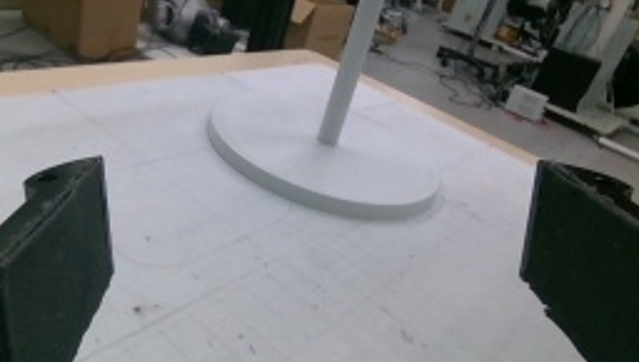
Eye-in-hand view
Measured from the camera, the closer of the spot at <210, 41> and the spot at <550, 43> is the spot at <210, 41>.
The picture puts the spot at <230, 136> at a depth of 44 cm.
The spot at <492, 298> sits 37 cm from the camera.
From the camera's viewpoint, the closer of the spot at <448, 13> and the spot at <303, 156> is the spot at <303, 156>.
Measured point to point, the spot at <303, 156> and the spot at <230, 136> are 6 cm apart.
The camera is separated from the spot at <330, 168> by 44 cm.
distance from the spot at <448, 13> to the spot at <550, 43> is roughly 125 cm
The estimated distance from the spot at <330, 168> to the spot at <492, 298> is 15 cm.
